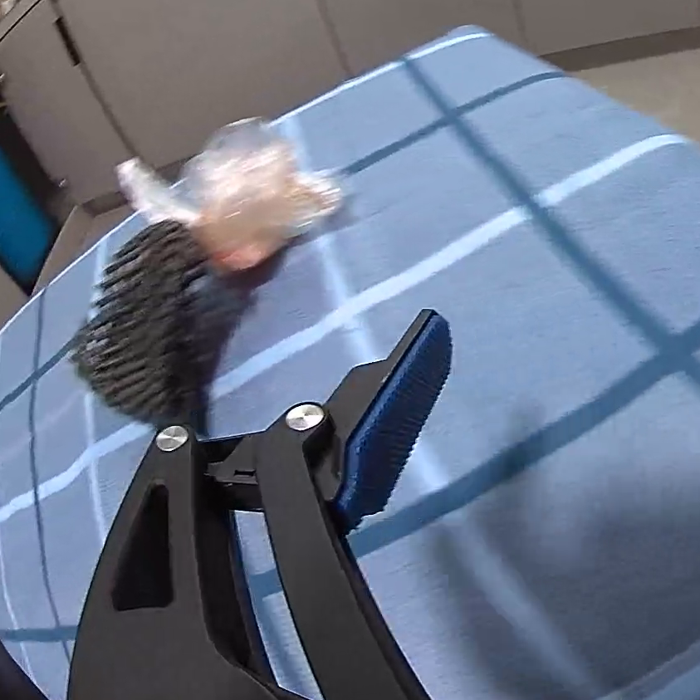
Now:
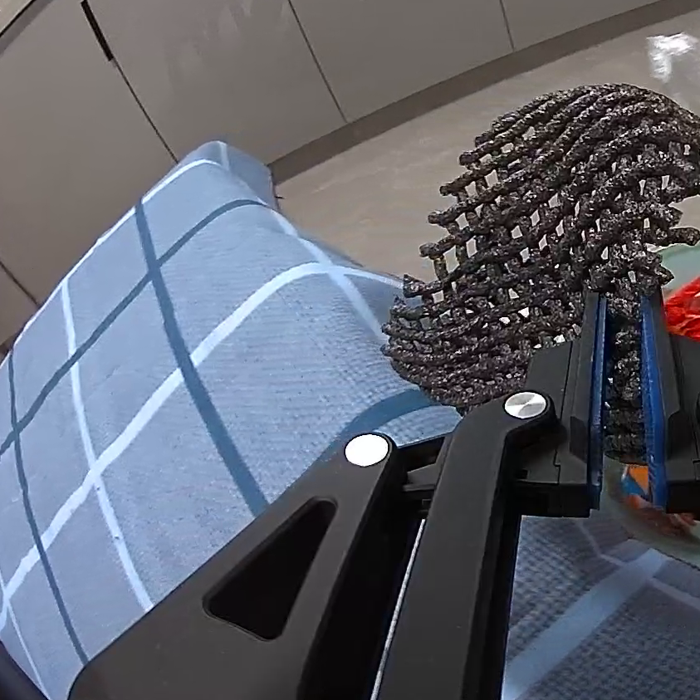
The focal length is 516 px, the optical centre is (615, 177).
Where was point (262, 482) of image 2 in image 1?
[664, 315]
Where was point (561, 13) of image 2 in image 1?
out of view
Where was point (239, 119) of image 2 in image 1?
[419, 31]
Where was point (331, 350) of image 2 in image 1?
out of view
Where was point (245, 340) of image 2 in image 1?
[619, 187]
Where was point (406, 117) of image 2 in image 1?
[584, 65]
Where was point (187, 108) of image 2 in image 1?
[367, 9]
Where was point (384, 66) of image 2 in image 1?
[576, 12]
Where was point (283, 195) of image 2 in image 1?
hidden
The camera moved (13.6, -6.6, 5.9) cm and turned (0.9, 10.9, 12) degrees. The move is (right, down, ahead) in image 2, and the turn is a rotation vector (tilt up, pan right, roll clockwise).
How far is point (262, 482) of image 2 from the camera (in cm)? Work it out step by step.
Match in image 1: (664, 315)
Lens distortion: too large to triangulate
Depth by eye ≈ 14.4 cm
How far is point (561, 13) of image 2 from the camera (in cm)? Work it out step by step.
Match in image 1: out of view, so can't triangulate
Depth by eye ≈ 118.2 cm
